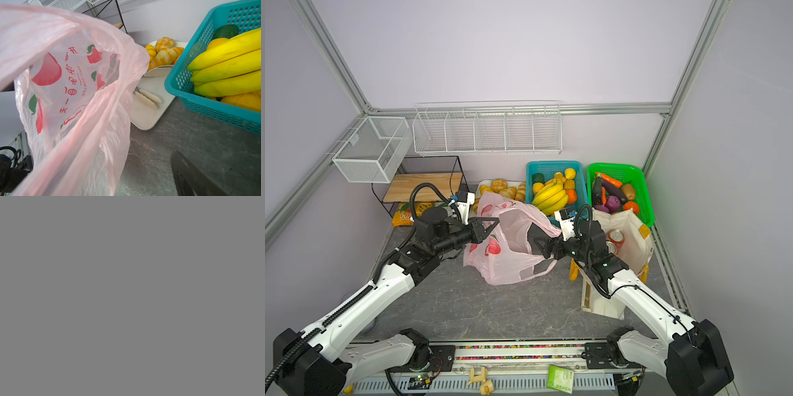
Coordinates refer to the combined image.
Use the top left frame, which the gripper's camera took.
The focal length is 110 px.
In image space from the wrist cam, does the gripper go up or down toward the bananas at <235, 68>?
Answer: Up
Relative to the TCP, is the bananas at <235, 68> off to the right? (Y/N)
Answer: Y
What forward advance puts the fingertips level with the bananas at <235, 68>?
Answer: 0.139 m
